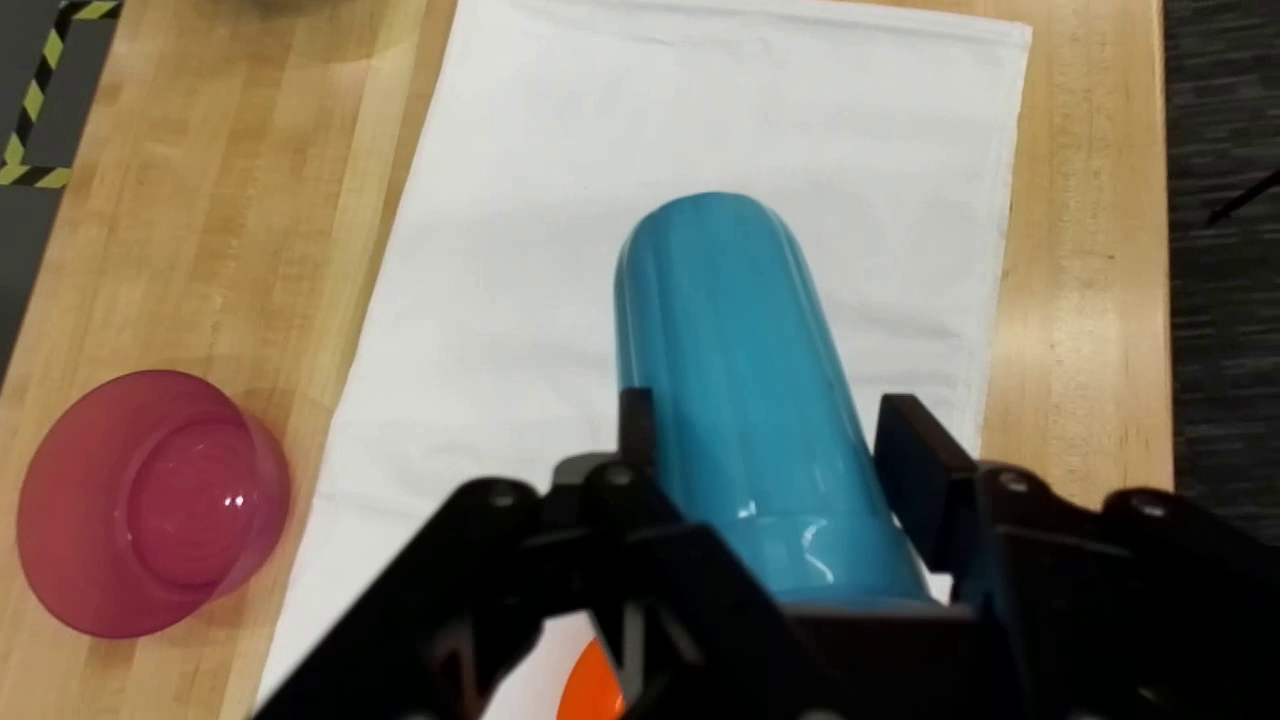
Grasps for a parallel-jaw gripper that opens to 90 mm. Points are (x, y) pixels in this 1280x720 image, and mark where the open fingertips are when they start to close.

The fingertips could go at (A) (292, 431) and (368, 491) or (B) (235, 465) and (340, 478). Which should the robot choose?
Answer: B

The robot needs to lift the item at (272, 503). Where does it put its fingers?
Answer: [[248, 510], [324, 512]]

